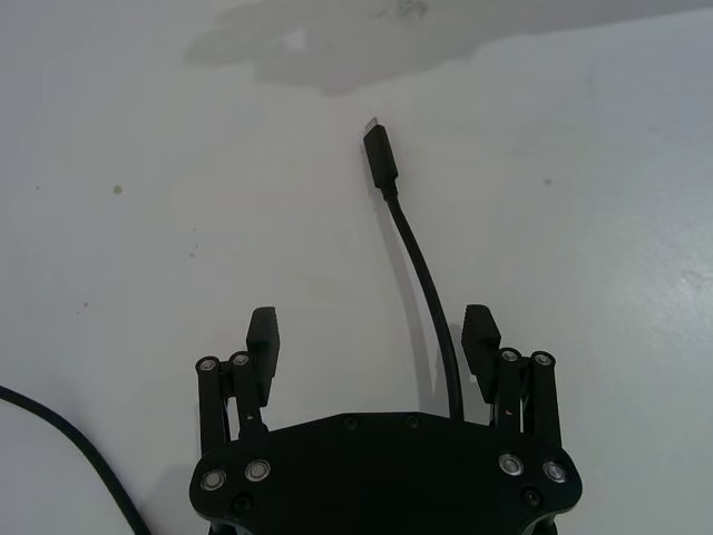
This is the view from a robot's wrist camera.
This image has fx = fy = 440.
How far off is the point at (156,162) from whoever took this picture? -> Depth: 0.253 meters.
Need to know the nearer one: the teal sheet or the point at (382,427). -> I can't spot any teal sheet.
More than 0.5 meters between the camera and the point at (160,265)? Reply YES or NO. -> NO
